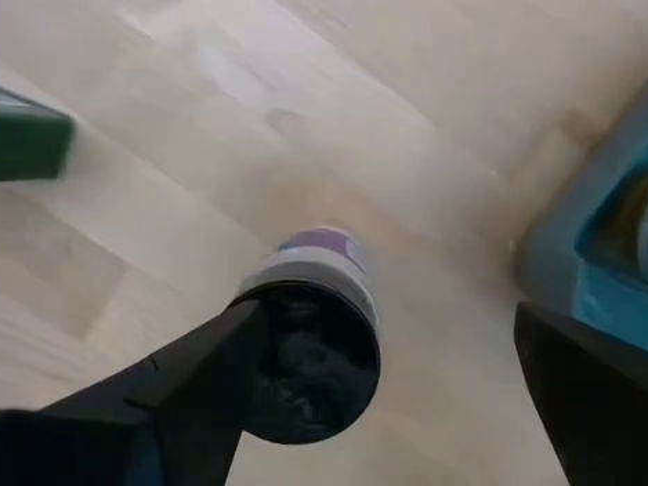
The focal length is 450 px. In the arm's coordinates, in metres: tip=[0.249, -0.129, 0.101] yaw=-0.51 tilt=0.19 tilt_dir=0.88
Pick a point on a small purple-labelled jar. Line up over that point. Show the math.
Small purple-labelled jar: pixel (314, 333)
Spot straight below the gripper: (365, 250)
Gap right in the picture ≈ -0.019 m
Gap up in the picture ≈ -0.006 m
Picture right, in the arm's axes = (cos(yaw), sin(yaw)) = (cos(-0.51), sin(-0.51)) = (0.873, -0.488)
Picture up, in the arm's axes = (-sin(yaw), cos(yaw)) = (0.488, 0.873)
Move = gap right × picture right + gap up × picture up = -0.019 × (0.873, -0.488) + (-0.006) × (0.488, 0.873) = (-0.020, 0.004) m
Target = tip + move = (0.249, -0.129) + (-0.020, 0.004) = (0.229, -0.125) m
Length of the move = √((-0.020)² + 0.004²) = 0.02040 m
Already lined up (within 0.02 m)? 0.02040 ≥ 0.02, so no
